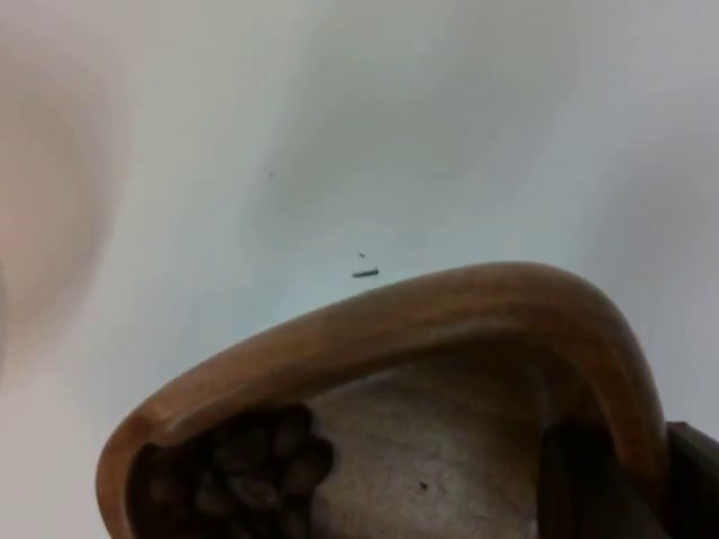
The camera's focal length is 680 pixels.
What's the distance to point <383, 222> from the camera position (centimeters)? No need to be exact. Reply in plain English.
From the viewpoint of this photo, point <383, 222> is 28 cm away.
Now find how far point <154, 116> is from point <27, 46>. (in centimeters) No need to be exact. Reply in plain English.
Measured in 3D, the distance from point <27, 46> to point <154, 116> is 6 cm.
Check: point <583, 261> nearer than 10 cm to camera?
no
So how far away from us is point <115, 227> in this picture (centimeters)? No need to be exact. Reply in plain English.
Seen from the camera, point <115, 227> lies at a depth of 28 cm.
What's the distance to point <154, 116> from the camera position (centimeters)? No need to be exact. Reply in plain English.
From the lens, point <154, 116> is about 28 cm away.
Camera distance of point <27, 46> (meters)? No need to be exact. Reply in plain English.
From the viewpoint of this photo, point <27, 46> is 0.28 m away.
